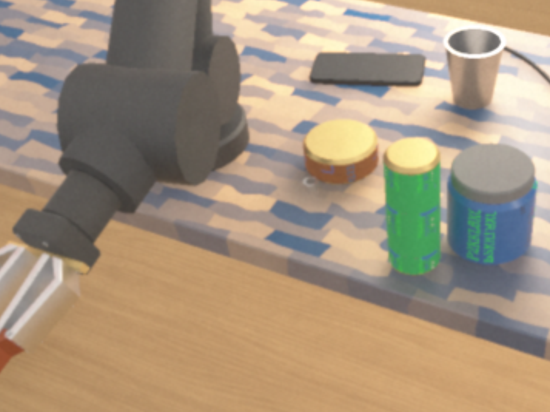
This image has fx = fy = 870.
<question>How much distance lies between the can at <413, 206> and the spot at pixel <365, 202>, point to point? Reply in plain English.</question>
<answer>From the can at <413, 206> to the spot at pixel <365, 202> it is 16.0cm.</answer>
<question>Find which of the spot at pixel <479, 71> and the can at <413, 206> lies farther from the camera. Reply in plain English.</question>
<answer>Out of the spot at pixel <479, 71> and the can at <413, 206>, the one further from the camera is the spot at pixel <479, 71>.</answer>
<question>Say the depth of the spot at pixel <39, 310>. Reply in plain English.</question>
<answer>The distance between the lens and the spot at pixel <39, 310> is 68.1cm.</answer>
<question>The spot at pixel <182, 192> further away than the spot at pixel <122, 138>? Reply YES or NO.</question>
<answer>YES</answer>
